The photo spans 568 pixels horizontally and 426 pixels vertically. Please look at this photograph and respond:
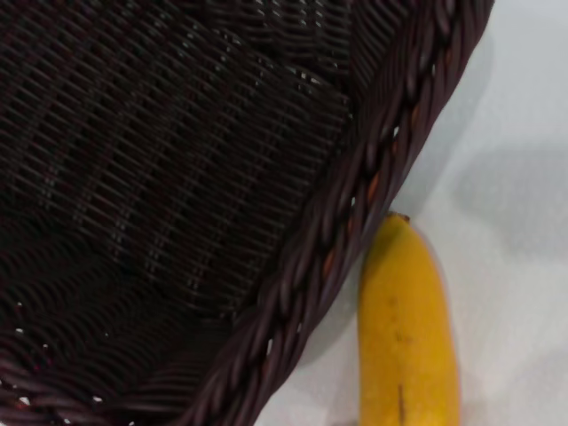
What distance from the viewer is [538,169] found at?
0.271 meters

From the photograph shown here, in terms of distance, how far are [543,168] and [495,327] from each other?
0.274 ft

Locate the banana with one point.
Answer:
[404,329]

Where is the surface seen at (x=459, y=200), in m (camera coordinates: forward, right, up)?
(0.272, 0.085, 0.007)

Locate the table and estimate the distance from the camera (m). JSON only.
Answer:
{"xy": [524, 133], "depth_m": 0.276}

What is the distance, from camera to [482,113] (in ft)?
0.919

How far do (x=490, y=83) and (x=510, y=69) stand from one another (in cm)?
1.3

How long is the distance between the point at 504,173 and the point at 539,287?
0.190 ft

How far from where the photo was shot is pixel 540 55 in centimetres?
28.5

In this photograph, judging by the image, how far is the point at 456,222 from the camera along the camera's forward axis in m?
0.269

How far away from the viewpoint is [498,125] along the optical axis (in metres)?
0.278

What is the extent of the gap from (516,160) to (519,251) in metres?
0.047

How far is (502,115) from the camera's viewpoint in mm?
279

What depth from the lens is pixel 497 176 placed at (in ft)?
0.894

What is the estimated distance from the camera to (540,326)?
0.834ft

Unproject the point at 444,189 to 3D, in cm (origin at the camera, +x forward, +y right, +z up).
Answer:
(27.4, 7.8, 1.3)
